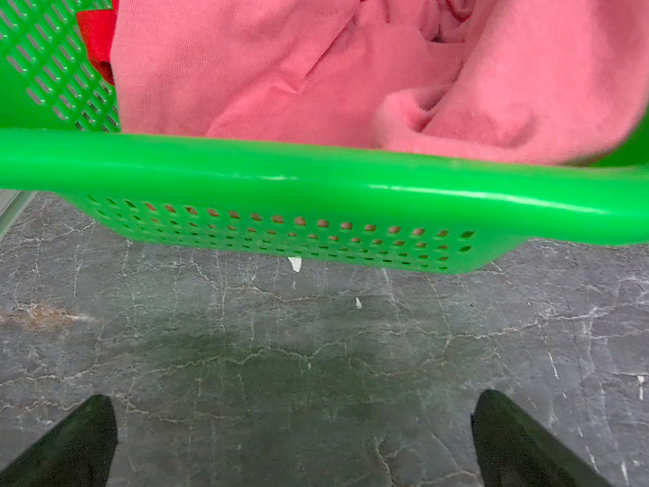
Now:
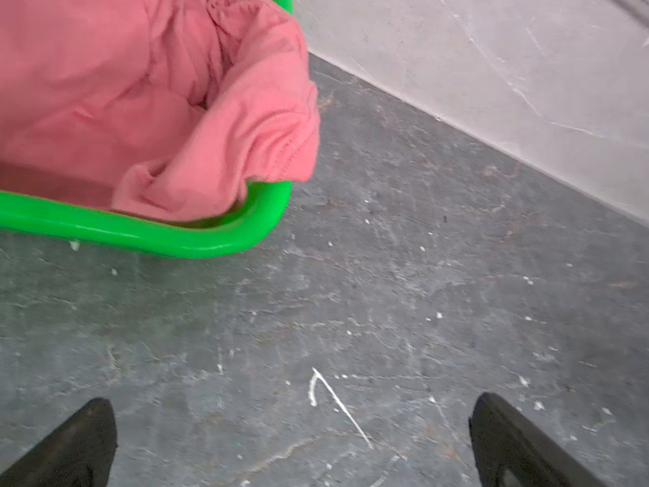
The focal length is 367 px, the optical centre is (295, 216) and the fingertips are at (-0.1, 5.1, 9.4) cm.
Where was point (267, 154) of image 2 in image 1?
out of view
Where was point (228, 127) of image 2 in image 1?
out of view
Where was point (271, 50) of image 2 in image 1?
out of view
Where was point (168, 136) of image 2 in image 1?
[408, 77]
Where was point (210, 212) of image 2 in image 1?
[592, 138]
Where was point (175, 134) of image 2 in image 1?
[419, 73]
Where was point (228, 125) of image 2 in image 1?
out of view
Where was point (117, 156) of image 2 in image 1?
[335, 130]
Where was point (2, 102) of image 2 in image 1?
[192, 69]
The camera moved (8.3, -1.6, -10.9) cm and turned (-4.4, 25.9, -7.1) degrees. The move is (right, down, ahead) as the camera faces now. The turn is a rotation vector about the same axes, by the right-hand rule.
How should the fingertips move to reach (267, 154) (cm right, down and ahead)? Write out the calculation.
Same point in image 1: out of view, so can't triangulate
Depth ≈ 23.2 cm
Right of the camera ≈ -1.7 cm
Down from the camera ≈ -3.7 cm
From the fingertips = (right, down, depth) − fingertips = (-1.7, -3.7, 23.2) − (-0.1, 5.1, 9.4) = (-1.6, -8.8, 13.8) cm
Would closing now pinch that exact spot? no
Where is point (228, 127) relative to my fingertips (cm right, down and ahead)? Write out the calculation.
Same point in image 1: out of view, so can't triangulate
Depth ≈ 23.1 cm
Right of the camera ≈ -4.2 cm
Down from the camera ≈ -5.3 cm
From the fingertips = (right, down, depth) − fingertips = (-4.2, -5.3, 23.1) − (-0.1, 5.1, 9.4) = (-4.1, -10.4, 13.7) cm
Would closing now pinch that exact spot? no
